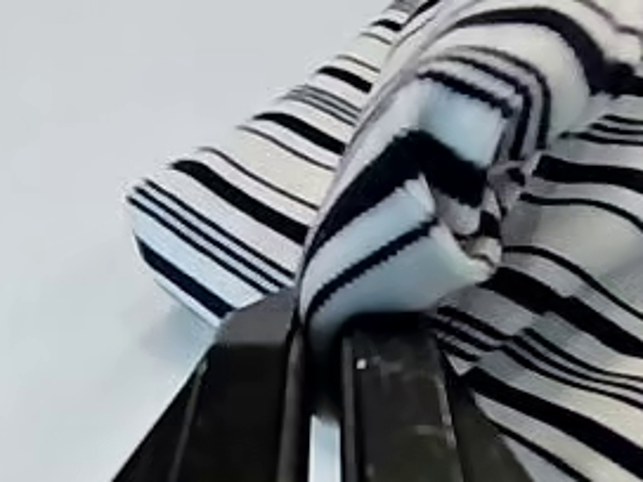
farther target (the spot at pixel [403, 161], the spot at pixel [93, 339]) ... the spot at pixel [93, 339]
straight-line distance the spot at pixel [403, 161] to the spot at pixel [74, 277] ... 0.09 m
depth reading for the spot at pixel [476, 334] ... 0.10 m
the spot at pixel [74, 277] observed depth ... 0.15 m
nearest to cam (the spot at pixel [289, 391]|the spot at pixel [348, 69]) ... the spot at pixel [289, 391]
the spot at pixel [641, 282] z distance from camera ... 0.11 m
